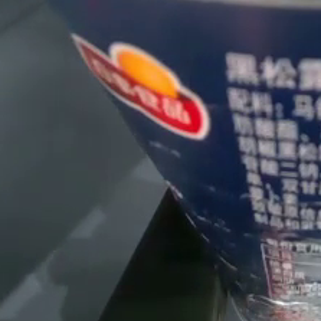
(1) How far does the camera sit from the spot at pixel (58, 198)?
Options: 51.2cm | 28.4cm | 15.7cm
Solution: 28.4cm
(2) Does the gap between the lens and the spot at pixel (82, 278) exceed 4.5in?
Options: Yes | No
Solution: Yes
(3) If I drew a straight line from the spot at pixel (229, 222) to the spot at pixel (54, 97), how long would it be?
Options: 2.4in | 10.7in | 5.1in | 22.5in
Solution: 10.7in
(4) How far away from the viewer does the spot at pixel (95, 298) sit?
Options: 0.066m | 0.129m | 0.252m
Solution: 0.252m
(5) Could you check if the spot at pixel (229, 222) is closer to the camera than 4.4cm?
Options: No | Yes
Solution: No
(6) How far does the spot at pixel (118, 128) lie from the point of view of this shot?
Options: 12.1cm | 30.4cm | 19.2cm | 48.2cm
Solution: 30.4cm
